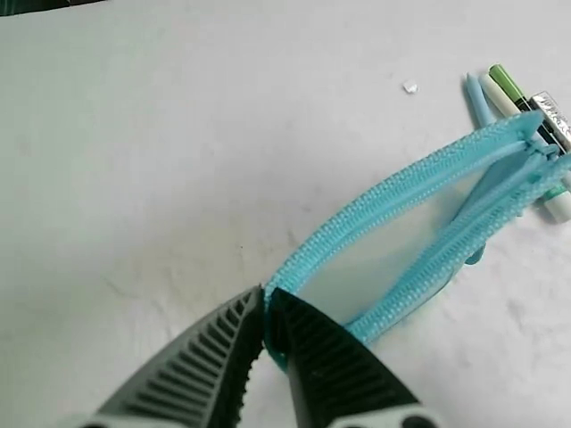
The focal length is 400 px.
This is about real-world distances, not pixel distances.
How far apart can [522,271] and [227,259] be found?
0.691 ft

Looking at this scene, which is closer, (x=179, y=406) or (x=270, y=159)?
(x=179, y=406)

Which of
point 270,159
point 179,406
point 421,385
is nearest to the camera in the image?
point 179,406

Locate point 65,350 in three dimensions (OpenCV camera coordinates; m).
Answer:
(-0.162, 0.101, 0.300)

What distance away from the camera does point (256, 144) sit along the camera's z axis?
13.51 inches

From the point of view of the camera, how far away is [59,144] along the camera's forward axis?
0.352 metres

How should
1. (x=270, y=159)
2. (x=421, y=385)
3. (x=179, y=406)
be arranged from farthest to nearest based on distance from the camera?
(x=270, y=159)
(x=421, y=385)
(x=179, y=406)

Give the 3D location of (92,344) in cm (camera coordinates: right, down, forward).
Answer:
(-14.3, 9.6, 30.0)

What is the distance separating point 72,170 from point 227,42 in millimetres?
179

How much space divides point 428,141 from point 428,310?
14.0cm

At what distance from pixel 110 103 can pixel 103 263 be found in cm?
14.5

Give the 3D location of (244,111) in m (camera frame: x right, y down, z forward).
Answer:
(-0.035, -0.090, 0.352)

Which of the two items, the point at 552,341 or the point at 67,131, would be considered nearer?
the point at 552,341

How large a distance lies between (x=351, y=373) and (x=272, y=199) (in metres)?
0.243

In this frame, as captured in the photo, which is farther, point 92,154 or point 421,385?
point 92,154

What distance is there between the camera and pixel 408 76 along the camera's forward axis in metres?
0.353

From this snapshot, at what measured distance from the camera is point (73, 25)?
388 millimetres

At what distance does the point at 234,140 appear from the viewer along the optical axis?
0.345 metres

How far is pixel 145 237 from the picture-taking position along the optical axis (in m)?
0.323

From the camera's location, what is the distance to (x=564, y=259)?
27.7 cm

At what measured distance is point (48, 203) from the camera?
33.6 centimetres

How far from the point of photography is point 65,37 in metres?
0.385

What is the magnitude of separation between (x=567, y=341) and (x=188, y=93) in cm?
34.6
